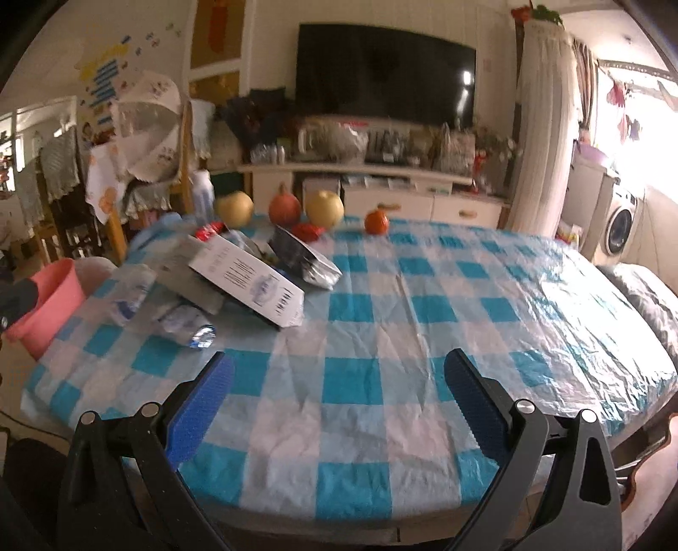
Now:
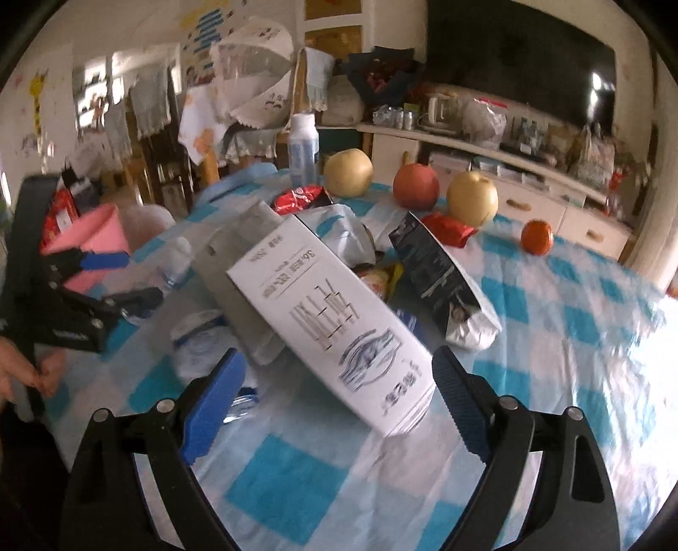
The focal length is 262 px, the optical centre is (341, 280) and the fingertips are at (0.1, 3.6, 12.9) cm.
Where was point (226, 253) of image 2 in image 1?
[177, 266]
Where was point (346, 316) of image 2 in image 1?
[249, 272]
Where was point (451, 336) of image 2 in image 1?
[306, 278]
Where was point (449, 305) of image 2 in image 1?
[301, 263]
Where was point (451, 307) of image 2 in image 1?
[302, 264]
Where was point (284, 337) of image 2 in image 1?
[223, 287]
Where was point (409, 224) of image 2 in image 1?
[277, 233]
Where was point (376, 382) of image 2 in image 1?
[270, 300]
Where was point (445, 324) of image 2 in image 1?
[301, 273]
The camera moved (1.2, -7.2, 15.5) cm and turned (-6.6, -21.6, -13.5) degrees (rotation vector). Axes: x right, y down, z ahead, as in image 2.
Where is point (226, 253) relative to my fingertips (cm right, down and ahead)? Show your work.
Same point in image 1: (177, 266)
Lens distortion: too large to triangulate
Depth by eye ≈ 20.2 cm
Right of the camera ≈ -9.5 cm
Down from the camera ≈ -2.3 cm
Offset = (right, down, depth) − fingertips = (-9.5, -2.3, 20.2) − (0.1, 3.6, 12.9) = (-9.6, -5.9, 7.3) cm
Between the fingers? no
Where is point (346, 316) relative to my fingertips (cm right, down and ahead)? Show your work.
Same point in image 1: (249, 272)
Lens distortion: small
With the camera's turn undone = (249, 272) rotated by (6.6, 21.6, 13.5) degrees = (358, 234)
Shift in y = 234 − 316 = -82 px
Pixels from centre = 234 − 280 = -46 px
Depth = (focal length × move down − pixels from centre × move ahead) ÷ shift = (262 × (-7.2) − (-46) × 15.5) ÷ (-82) = (-1886.4 − (-713)) ÷ (-82) = -1173.4 ÷ (-82) = 14.3 cm
Right of the camera = (x − centre x) × depth ÷ focal length = (346 − 341) × 14.3 ÷ 262 = 0.3 cm
Down from the camera = (y − centre y) × depth ÷ focal length = (316 − 280) × 14.3 ÷ 262 = 2.0 cm
Offset = (right, down, depth) − fingertips = (0.3, 2.0, 14.3) − (0.1, 3.6, 12.9) = (0.2, -1.6, 1.4) cm
Between the fingers? no
